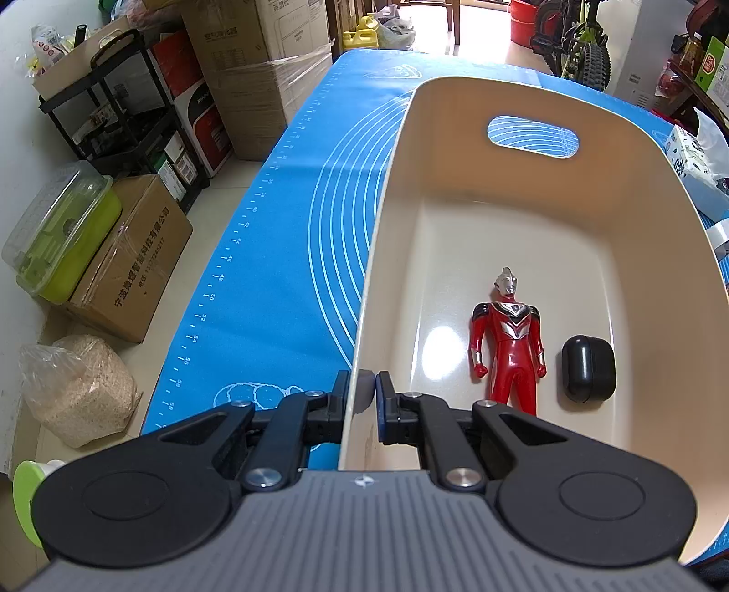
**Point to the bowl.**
I'd need a view that shows the bowl, and this one doesn't.

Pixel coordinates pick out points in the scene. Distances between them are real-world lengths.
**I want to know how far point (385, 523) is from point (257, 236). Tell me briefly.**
Roughly 0.285 meters.

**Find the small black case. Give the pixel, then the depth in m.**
(588, 375), 0.192 meters

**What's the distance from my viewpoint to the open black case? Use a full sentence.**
I can't answer that: there isn't an open black case in the photo.

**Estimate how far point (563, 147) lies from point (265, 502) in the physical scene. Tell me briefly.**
I'd say 0.441 meters.

